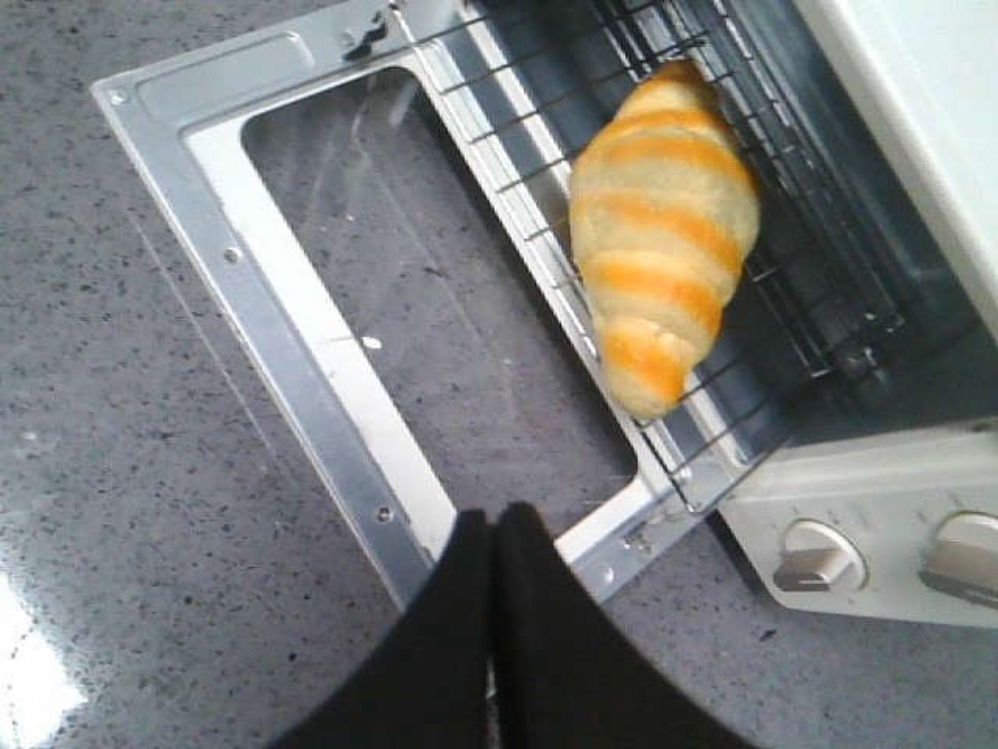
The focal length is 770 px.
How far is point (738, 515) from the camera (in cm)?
36.1
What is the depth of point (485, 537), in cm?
10.1
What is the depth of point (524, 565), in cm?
9.2
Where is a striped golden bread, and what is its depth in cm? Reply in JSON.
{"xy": [663, 206], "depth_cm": 29.1}
